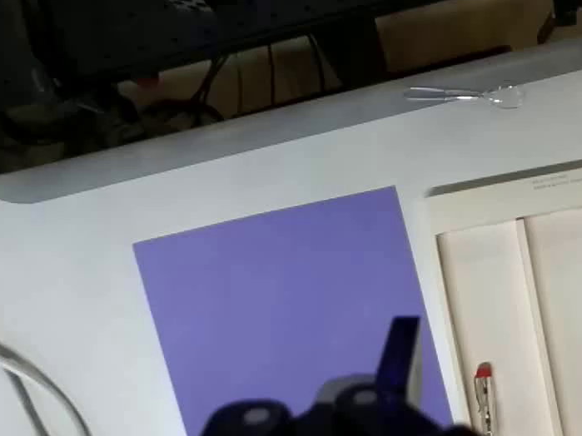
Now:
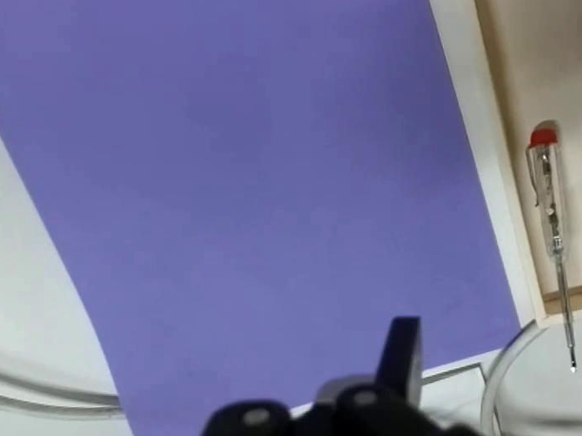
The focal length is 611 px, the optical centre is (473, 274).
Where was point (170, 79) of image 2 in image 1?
[270, 331]
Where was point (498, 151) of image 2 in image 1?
[456, 379]
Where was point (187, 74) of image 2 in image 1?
[281, 329]
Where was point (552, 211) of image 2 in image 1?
[487, 416]
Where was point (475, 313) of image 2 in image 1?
out of view
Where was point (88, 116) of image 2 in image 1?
[219, 350]
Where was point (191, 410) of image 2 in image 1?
out of view
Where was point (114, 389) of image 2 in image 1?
out of view
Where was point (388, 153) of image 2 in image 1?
hidden
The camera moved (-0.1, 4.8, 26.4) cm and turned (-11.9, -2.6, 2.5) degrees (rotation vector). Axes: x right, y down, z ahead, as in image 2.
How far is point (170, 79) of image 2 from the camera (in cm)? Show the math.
Same point in image 1: (270, 331)
Lens distortion: small
With the camera's turn undone = (270, 331) rotated by (11.9, 2.6, -2.5) degrees = (300, 212)
Parallax in y = 212 - 79 = 133 px
Pixels from centre = 212 - 274 = -62 px
Depth = (focal length * move down - pixels from centre * move ahead) / parallax = (611 * 4.8 - (-62) * 26.4) / 133 = (2932.8 - (-1636.8)) / 133 = 4569.6 / 133 = 34.4 cm
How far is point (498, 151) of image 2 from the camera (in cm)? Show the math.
Same point in image 1: (456, 379)
Lens distortion: small
With the camera's turn undone = (456, 379) rotated by (11.9, 2.6, -2.5) degrees = (486, 251)
Parallax in y = 251 - 151 = 100 px
Pixels from centre = 251 - 274 = -23 px
Depth = (focal length * move down - pixels from centre * move ahead) / parallax = (611 * 4.8 - (-23) * 26.4) / 100 = (2932.8 - (-607.2)) / 100 = 3540 / 100 = 35.4 cm
